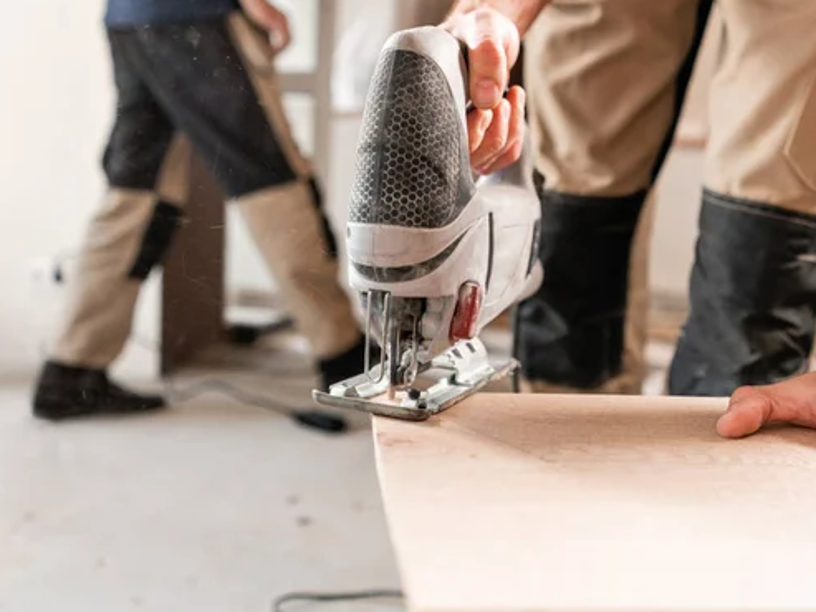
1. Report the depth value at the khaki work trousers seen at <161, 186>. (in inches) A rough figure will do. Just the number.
119
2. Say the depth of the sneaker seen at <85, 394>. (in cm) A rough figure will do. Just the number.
331
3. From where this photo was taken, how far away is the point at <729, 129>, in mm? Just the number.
2501
